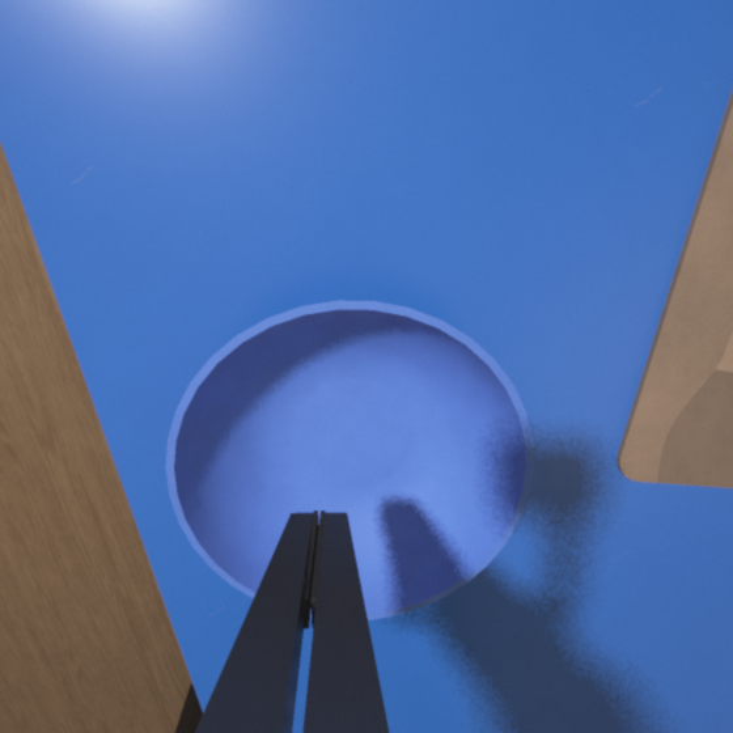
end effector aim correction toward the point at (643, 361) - Right 0.14 meters, up 0.02 meters
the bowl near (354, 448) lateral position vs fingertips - Right 0.01 meters
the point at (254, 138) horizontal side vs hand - Left
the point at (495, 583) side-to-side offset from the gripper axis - Right 0.09 meters
